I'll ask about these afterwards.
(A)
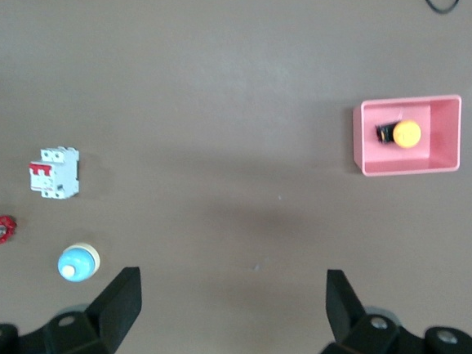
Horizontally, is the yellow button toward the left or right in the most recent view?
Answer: right
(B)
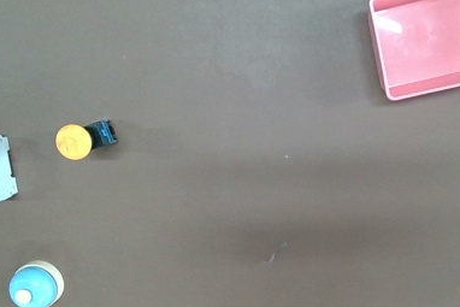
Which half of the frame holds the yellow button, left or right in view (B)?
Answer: left
